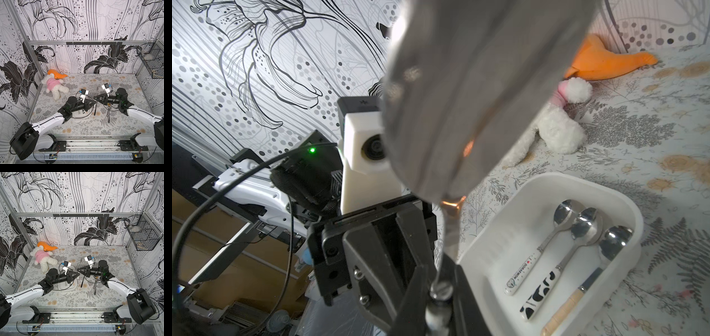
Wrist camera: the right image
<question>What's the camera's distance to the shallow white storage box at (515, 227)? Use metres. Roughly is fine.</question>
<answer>0.35 m</answer>
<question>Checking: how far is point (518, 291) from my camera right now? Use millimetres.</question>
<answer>292 mm</answer>
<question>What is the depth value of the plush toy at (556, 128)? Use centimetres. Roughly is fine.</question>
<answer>39 cm</answer>
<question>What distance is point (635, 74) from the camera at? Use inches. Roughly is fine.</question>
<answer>16 in</answer>
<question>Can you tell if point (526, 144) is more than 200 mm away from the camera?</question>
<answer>yep</answer>
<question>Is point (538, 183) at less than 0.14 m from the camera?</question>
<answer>nope</answer>
